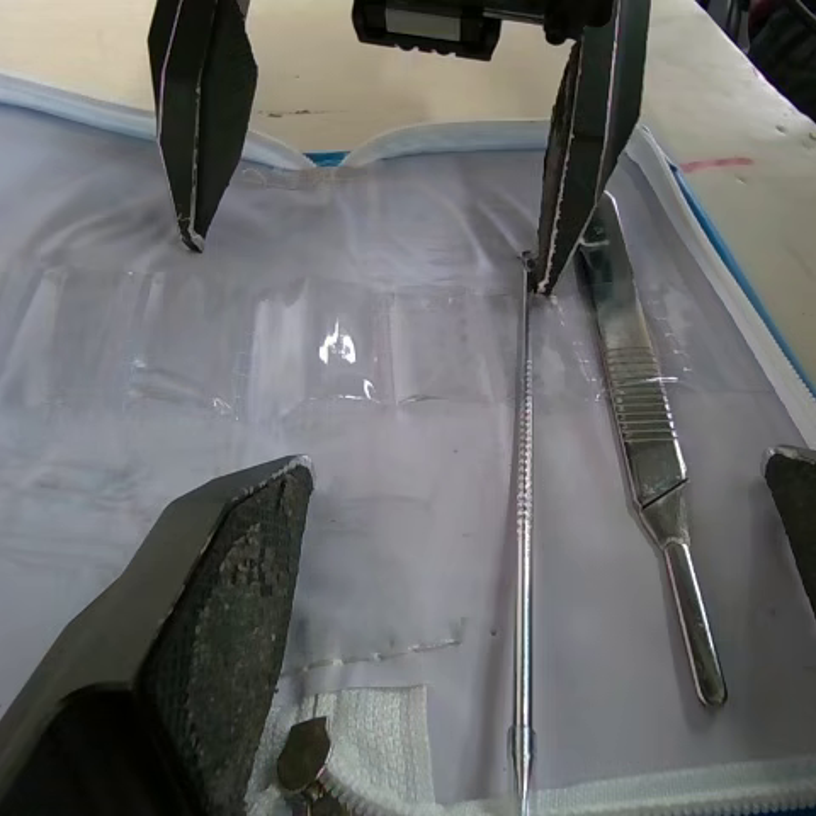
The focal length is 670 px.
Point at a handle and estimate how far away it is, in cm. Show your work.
Location: (708, 679)
Endpoints: (674, 541), (715, 706)
Span in the image = √((715 − 674)² + (706 − 541)²) = 170 px
Physical span ≈ 2.2 cm
Depth = focal length × physical span / span in the image = 670 × 2.2 / 170 = 8.7 cm
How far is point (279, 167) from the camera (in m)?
0.15
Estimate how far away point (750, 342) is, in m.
0.12
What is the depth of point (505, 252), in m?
0.14
